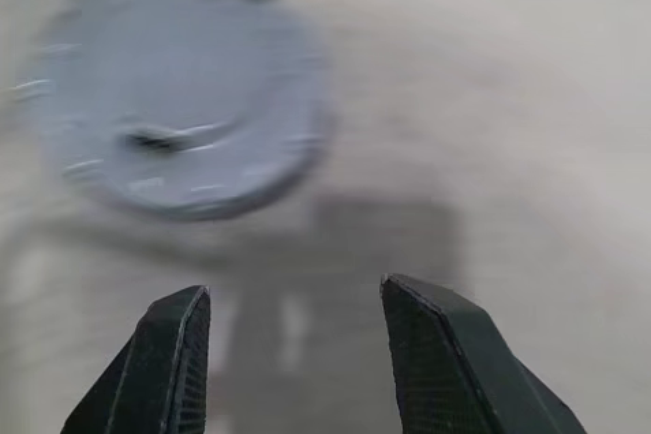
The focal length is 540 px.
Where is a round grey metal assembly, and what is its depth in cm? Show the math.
Pixel: (206, 138)
Endpoints: (21, 95), (324, 95)
Size in pixels = 324 - 21 = 303 px
Actual size ≈ 8.7 cm
Distance from the camera = focal length × actual size / size in pixels = 540 × 8.7 / 303 = 15.5 cm
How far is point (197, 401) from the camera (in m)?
0.079
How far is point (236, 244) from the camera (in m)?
0.140
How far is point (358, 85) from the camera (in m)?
0.160
